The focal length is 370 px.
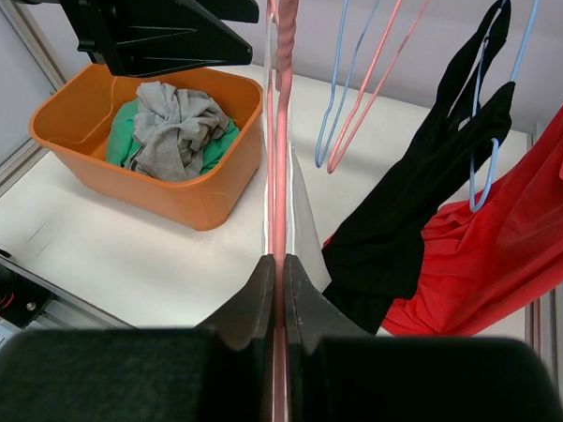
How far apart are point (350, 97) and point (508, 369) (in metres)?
0.91

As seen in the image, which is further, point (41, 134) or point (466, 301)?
point (41, 134)

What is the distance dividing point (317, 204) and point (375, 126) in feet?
0.84

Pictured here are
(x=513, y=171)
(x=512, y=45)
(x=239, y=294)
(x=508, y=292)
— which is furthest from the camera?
(x=512, y=45)

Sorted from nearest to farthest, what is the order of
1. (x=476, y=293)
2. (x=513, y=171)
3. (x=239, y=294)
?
1. (x=239, y=294)
2. (x=476, y=293)
3. (x=513, y=171)

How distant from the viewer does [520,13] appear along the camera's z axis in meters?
0.66

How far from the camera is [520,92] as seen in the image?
759mm

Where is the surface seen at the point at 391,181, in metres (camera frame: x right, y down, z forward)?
(0.168, -0.045, 0.561)

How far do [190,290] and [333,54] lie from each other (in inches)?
25.05

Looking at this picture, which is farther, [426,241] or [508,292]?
[426,241]

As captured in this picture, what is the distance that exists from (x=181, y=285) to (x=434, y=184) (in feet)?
1.44

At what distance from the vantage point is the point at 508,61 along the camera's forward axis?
0.72m

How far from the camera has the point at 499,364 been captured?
3.1 centimetres

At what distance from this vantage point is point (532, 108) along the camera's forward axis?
2.536ft

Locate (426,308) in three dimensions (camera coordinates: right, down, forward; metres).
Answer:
(0.222, 0.150, 0.552)

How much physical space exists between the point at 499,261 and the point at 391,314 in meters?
0.17

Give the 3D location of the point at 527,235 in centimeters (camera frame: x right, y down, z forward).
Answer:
(30.4, 3.1, 44.6)

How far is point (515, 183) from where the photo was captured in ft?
1.89

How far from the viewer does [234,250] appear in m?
0.66

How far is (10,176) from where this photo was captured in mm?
792

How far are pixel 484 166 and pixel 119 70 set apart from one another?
731 mm

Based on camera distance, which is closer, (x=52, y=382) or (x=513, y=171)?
(x=52, y=382)

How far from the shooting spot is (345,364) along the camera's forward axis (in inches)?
1.24
